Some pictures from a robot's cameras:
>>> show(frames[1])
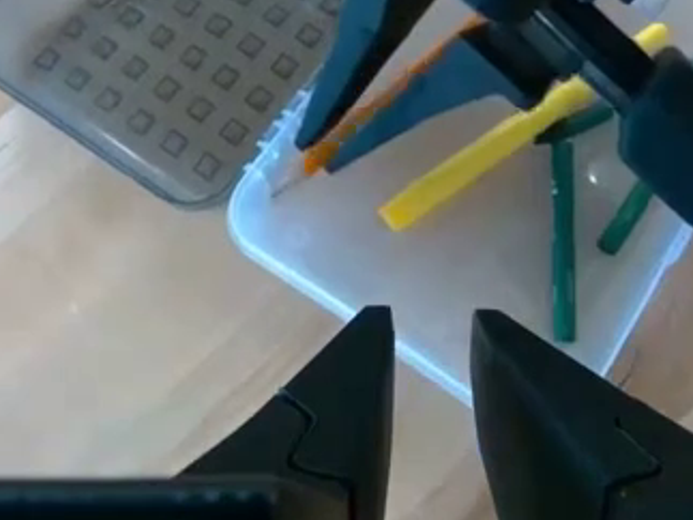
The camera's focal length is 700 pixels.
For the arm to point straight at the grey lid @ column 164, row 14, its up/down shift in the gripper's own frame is 4.0cm up.
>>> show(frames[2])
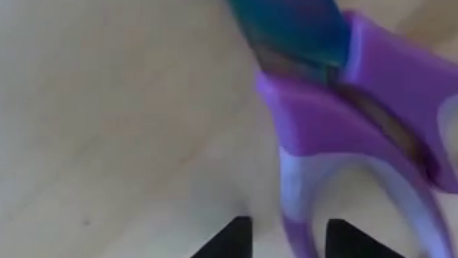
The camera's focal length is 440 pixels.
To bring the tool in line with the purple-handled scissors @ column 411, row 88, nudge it right.
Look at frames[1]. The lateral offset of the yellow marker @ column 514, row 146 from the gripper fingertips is 4.0cm to the right.
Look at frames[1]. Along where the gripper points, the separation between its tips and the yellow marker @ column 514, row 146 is 16.0cm.
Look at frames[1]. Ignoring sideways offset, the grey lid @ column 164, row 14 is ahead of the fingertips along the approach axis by 20.5cm.
